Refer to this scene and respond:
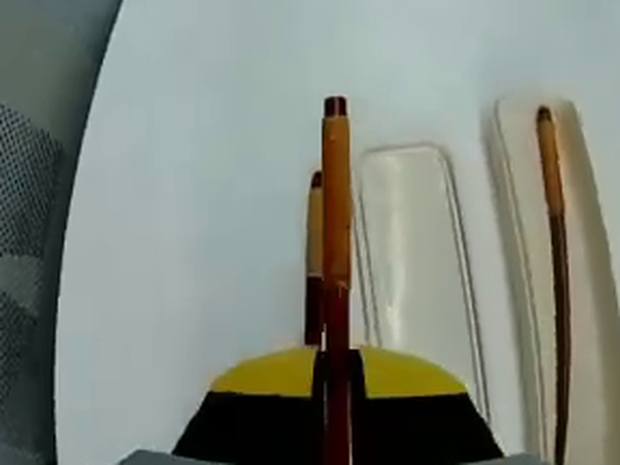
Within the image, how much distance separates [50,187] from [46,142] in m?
0.03

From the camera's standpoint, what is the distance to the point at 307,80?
0.818ft

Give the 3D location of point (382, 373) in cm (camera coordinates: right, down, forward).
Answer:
(1.6, 3.2, 9.9)

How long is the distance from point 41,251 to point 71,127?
8.6cm

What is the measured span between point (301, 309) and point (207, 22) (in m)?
0.19

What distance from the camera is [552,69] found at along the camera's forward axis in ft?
0.80

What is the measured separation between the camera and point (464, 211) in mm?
229

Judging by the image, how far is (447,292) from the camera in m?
0.22

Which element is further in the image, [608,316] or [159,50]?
[159,50]

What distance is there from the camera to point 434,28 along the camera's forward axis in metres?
0.25

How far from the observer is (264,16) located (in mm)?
260

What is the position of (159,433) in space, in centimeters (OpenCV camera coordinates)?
(-7.8, 10.9, 21.4)

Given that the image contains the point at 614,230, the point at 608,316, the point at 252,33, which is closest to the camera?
the point at 608,316

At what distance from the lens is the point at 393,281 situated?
0.22 m

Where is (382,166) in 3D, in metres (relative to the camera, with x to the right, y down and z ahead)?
(0.039, -0.035, 0.236)

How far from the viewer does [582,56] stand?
0.801 ft

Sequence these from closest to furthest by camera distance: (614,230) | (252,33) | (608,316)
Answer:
(608,316) < (614,230) < (252,33)

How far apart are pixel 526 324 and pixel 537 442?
0.07 m

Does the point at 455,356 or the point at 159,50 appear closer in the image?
the point at 455,356

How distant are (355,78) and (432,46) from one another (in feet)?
0.18

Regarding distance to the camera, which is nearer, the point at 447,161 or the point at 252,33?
the point at 447,161

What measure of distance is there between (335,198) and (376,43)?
0.16m

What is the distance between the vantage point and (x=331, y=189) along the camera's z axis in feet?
0.45
